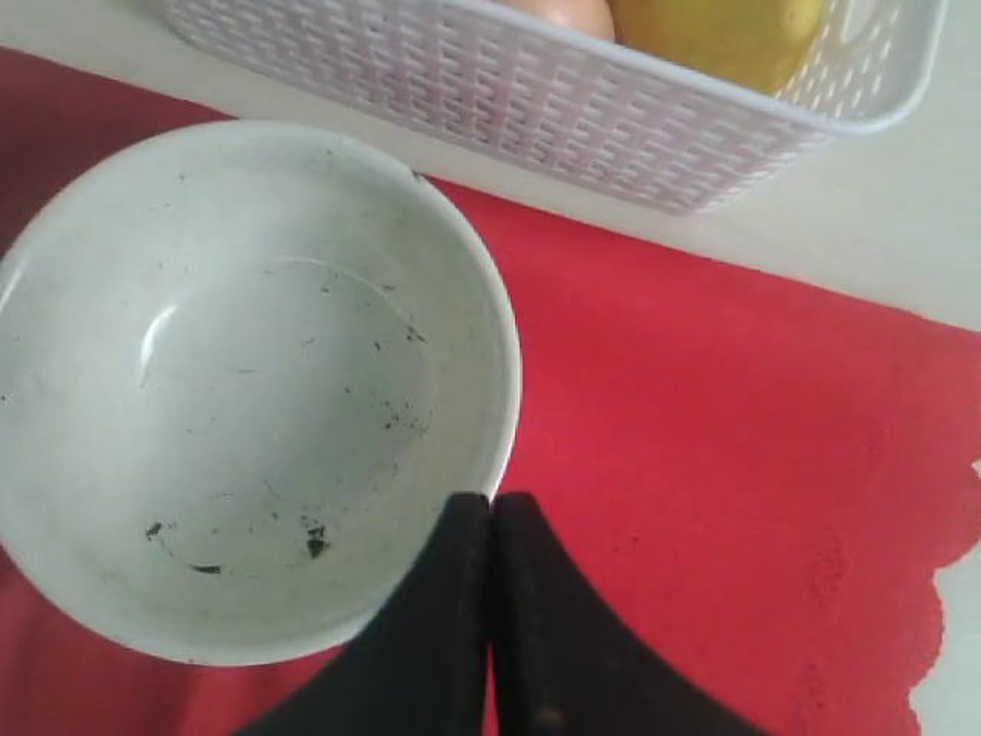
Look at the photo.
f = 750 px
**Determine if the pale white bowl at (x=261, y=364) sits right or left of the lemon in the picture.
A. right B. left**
B

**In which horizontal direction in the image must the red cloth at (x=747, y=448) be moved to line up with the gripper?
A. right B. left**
B

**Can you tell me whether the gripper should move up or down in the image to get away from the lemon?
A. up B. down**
B

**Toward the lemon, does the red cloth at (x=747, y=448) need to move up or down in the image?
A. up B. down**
A

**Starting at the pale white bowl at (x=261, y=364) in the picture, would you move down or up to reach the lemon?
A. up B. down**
A

